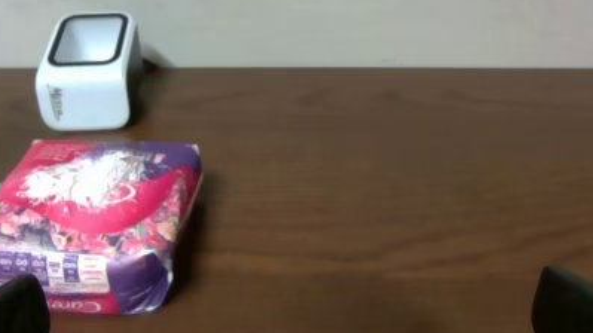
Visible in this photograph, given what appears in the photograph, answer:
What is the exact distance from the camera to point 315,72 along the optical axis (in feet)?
1.927

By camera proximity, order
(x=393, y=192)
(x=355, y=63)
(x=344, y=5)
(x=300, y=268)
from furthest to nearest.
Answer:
(x=355, y=63)
(x=344, y=5)
(x=393, y=192)
(x=300, y=268)

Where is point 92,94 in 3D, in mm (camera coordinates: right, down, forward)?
(-194, -69, 450)

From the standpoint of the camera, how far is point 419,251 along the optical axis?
1.102ft

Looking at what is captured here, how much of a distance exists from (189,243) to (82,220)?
8.5cm

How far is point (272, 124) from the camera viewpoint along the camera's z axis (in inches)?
19.02

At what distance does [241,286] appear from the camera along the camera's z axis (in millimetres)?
311

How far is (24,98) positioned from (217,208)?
0.317 m

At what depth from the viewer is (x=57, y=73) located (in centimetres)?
44.5

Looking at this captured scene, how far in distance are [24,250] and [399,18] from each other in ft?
1.535

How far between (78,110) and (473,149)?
1.227 ft

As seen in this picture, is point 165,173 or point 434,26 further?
point 434,26

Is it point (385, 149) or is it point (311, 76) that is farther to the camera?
point (311, 76)

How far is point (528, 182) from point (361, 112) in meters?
0.174

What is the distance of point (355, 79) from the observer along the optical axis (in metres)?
0.569

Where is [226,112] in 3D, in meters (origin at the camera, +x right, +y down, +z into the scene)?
(-0.074, -0.058, 0.505)

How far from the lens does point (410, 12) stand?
567 mm

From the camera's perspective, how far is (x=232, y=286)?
311mm

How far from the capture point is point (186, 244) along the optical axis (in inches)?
13.46

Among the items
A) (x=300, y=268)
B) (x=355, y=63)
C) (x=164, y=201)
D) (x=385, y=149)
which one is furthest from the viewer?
(x=355, y=63)

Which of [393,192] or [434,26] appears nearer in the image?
[393,192]

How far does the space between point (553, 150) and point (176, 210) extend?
0.341 metres

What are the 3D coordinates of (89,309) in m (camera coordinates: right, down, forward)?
(-0.120, 0.083, 0.281)
